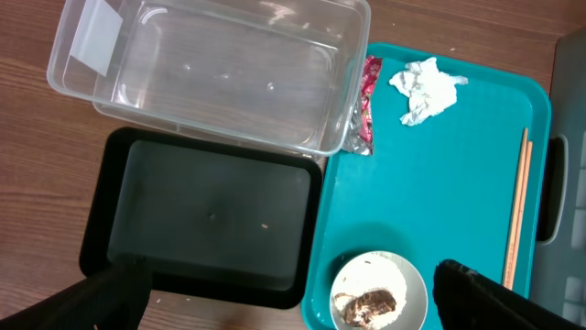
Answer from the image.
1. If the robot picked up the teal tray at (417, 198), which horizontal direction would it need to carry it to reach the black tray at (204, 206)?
Left.
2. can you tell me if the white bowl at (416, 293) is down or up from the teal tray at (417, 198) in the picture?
Down.
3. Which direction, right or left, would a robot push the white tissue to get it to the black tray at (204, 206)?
Left.
